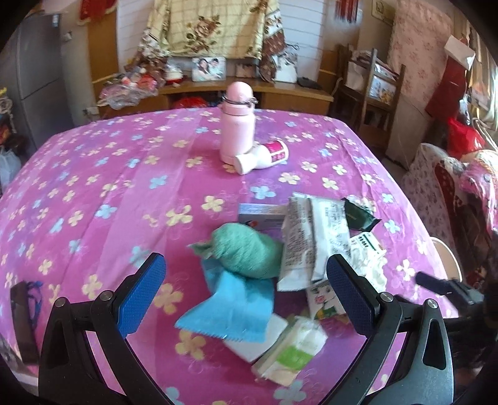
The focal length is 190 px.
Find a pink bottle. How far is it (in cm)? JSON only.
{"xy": [237, 106], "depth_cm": 30.8}
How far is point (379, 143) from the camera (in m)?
1.231
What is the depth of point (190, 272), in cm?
23.0
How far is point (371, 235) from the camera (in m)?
0.254
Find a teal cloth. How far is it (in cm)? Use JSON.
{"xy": [244, 250], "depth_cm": 19.0}
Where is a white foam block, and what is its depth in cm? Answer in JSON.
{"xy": [246, 350], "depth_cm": 14.4}
